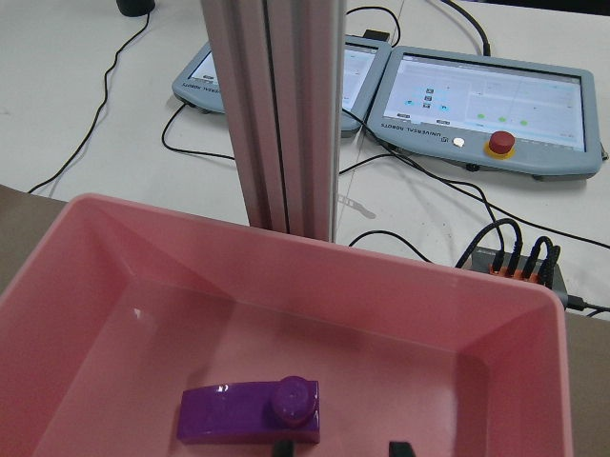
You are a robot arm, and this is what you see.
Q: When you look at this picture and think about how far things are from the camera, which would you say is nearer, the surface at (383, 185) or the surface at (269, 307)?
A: surface at (269, 307)
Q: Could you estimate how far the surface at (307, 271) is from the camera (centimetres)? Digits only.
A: 30.4
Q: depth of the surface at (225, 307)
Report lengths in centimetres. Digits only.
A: 36.4
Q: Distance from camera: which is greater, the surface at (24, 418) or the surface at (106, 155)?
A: surface at (106, 155)
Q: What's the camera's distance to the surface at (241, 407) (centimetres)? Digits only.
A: 28.2
